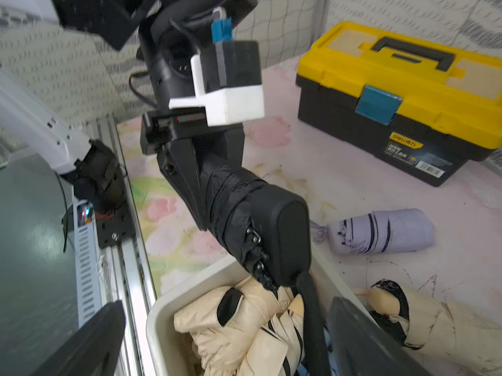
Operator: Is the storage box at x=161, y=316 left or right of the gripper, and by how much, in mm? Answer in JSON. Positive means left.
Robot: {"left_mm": 72}
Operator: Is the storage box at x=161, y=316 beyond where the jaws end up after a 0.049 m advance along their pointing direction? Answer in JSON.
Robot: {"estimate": true}
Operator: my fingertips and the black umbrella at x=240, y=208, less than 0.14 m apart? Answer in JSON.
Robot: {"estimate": true}
